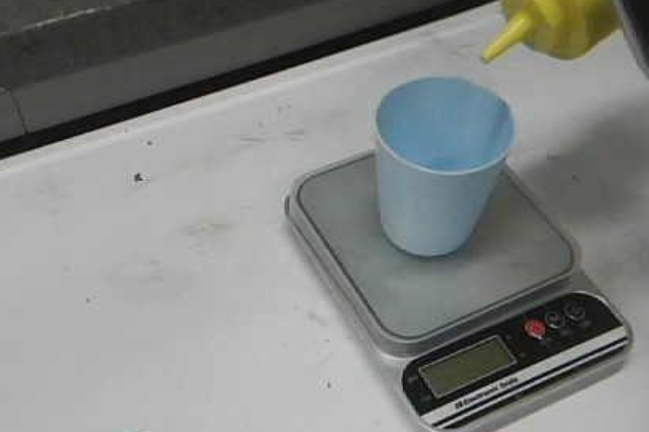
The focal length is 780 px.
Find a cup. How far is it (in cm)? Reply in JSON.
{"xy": [445, 128], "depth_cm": 45.8}
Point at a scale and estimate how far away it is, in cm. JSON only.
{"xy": [483, 332], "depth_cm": 45.7}
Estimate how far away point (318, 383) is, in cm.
46.2
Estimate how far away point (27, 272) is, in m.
0.50
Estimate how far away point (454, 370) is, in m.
0.44
